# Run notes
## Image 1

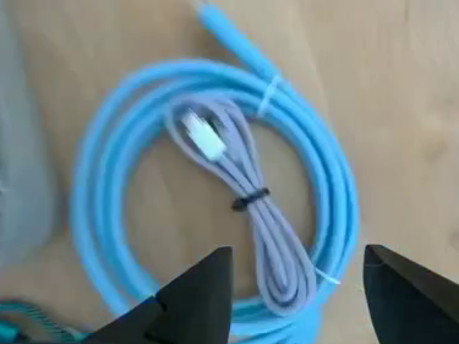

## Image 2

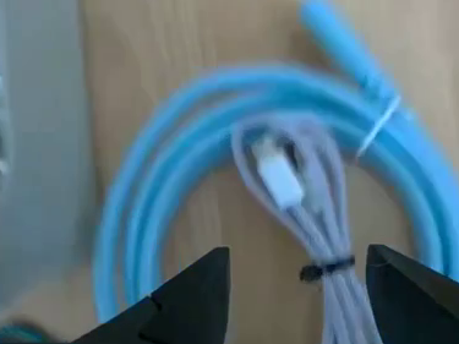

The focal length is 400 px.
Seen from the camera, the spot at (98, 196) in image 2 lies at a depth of 6.5 in.
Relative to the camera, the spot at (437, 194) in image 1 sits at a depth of 8.5 in.
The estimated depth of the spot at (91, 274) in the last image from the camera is 6.5 in.
